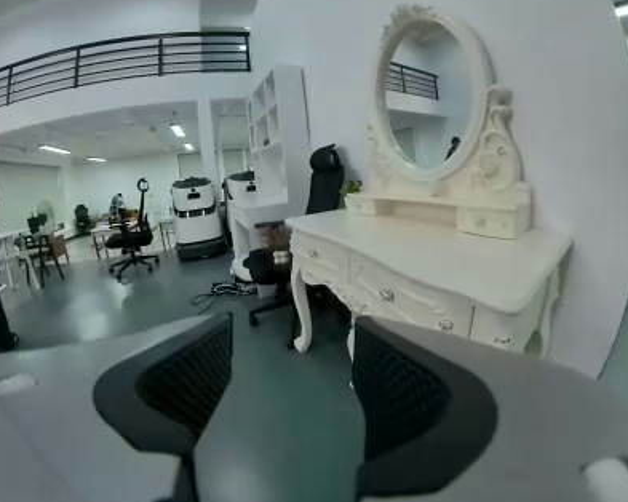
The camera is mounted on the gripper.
From where this photo was taken, how far away is the spot at pixel (x=158, y=302)? Roughly is fine. Say it as you would aloud. -> one hundred eighty-nine centimetres
Estimate depth: the spot at pixel (x=190, y=16). Roughly is fine. Say it as you would aloud. -> two hundred sixty centimetres
How far does the spot at pixel (x=462, y=146) lie from the point of view of this shot? Roughly is fine. Say it as you would aloud. -> sixty-six centimetres
Is the spot at pixel (x=178, y=312) at a shallower depth than the spot at pixel (x=456, y=175)? True or false? -> false
